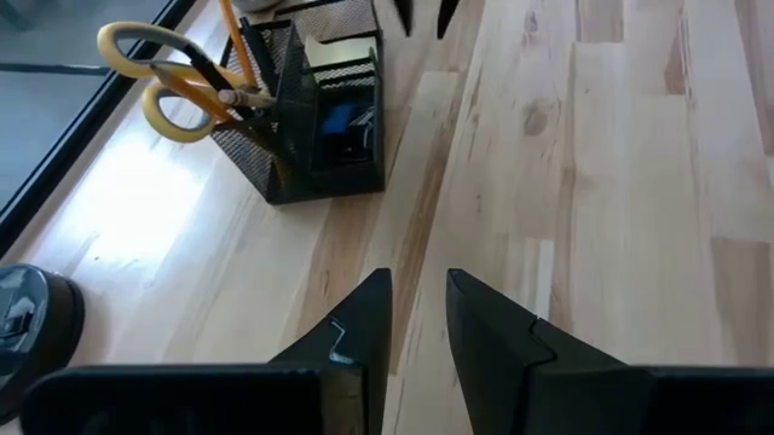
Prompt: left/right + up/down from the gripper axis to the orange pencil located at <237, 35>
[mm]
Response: left: 123mm; up: 86mm

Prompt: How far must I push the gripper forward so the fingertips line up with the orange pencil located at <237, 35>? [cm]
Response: 21.9cm

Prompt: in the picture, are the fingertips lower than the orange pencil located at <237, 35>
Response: yes

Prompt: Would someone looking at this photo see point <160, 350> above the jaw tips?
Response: no

